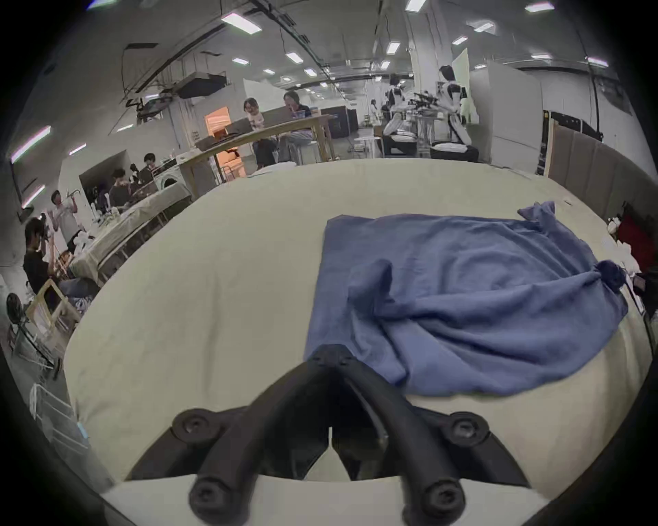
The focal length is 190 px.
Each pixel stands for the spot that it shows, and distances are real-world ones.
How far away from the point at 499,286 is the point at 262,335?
297 millimetres

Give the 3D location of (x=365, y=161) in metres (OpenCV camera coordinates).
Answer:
(0.160, -0.457, 0.787)

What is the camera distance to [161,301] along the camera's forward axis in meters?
0.276

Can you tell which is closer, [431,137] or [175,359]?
[175,359]

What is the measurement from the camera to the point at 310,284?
25.5 centimetres

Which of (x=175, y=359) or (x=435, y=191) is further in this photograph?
(x=435, y=191)

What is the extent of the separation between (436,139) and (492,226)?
3673mm

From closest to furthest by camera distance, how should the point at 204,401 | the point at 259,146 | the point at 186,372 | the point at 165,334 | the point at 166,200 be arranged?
the point at 204,401 < the point at 186,372 < the point at 165,334 < the point at 166,200 < the point at 259,146

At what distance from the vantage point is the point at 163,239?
0.532 m

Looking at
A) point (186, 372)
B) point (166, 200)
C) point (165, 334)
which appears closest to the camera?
point (186, 372)

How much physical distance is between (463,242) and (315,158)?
107.31 inches

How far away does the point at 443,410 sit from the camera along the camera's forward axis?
0.114 metres

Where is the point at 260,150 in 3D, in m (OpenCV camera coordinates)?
(-0.882, -1.449, 2.127)

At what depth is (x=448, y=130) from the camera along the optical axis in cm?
224.6

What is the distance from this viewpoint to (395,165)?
678 mm

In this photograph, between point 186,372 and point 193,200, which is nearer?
point 186,372

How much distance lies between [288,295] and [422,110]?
3705 millimetres

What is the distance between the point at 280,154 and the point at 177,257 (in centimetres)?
221.1

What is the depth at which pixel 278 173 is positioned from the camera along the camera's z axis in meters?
0.847

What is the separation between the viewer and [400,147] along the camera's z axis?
9.324 feet

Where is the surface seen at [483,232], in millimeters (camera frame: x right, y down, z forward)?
(271, -55, 272)

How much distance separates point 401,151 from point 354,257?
11.448ft

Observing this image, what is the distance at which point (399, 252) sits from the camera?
266 mm
